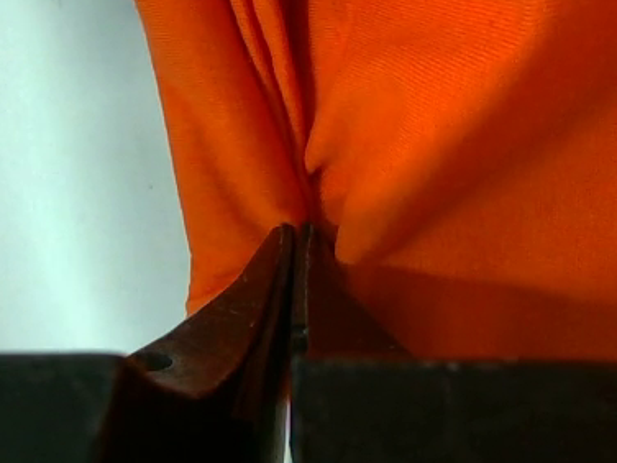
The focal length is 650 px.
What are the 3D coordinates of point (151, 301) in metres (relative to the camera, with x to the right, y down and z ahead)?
(-0.056, 0.024, 0.235)

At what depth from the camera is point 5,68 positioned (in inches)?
11.89

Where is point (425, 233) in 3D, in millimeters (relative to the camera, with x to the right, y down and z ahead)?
(21, 0, 116)

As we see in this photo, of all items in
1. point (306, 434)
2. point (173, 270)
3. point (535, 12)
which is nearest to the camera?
point (306, 434)

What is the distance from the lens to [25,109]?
0.964 ft

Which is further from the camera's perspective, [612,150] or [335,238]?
[335,238]

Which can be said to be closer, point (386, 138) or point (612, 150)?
point (612, 150)

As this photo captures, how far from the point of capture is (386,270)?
0.125m

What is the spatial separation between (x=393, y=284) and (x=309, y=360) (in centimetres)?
9.1

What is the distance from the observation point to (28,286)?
1.162ft

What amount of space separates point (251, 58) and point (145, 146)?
0.288 feet

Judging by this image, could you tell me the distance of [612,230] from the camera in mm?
93

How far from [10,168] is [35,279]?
2.34 inches

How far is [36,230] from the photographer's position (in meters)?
0.321

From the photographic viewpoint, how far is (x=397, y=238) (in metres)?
0.119

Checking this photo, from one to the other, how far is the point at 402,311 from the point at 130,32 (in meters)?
0.131

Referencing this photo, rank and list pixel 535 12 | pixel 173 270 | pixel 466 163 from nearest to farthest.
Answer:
pixel 535 12
pixel 466 163
pixel 173 270

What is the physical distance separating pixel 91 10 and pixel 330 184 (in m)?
0.135

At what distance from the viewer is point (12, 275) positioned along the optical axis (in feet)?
1.238

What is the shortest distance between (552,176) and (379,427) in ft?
0.244

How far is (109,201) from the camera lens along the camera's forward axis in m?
0.244

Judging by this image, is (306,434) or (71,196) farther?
(71,196)

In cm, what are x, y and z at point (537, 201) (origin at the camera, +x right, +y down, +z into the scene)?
(3.6, -0.5, 10.0)
